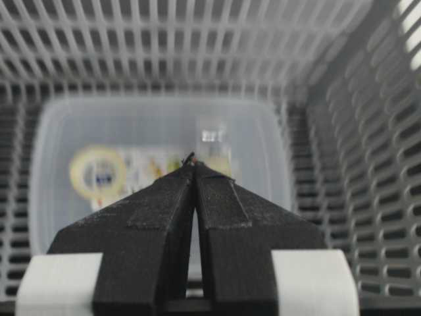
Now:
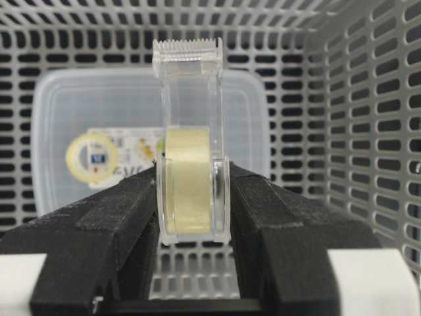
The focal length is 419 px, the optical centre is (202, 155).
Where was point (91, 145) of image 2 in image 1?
[97, 164]
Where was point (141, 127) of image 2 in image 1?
[151, 148]
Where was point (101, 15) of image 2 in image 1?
[112, 60]
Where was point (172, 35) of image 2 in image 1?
[179, 88]
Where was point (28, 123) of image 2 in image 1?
[27, 172]
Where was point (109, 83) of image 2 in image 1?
[119, 106]
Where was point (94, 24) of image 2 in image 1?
[103, 74]
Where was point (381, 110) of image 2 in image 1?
[397, 124]
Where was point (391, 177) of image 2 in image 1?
out of view
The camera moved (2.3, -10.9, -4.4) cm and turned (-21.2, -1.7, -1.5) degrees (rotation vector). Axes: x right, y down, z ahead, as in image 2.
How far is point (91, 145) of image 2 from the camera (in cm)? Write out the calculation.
Same point in image 1: (97, 164)
Lens distortion: small
Without the rotation = (97, 164) rotated by (21.2, 1.7, 1.5) degrees = (106, 0)
Disparity in y = 0 - 145 = -145 px
Pixels from centre = 0 - 155 = -155 px
Depth = (focal length * move down - pixels from centre * move ahead) / disparity = (419 * (-10.9) - (-155) * (-4.4)) / (-145) = (-4567.1 - 682) / (-145) = -5249.1 / (-145) = 36.2 cm
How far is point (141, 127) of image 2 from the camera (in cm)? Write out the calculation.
Same point in image 1: (151, 148)
Lens distortion: small
Without the rotation = (151, 148) rotated by (21.2, 1.7, 1.5) degrees = (163, -17)
Disparity in y = -17 - 127 = -144 px
Pixels from centre = -17 - 155 = -172 px
Depth = (focal length * move down - pixels from centre * move ahead) / disparity = (419 * (-10.9) - (-172) * (-4.4)) / (-144) = (-4567.1 - 756.8) / (-144) = -5323.9 / (-144) = 37.0 cm
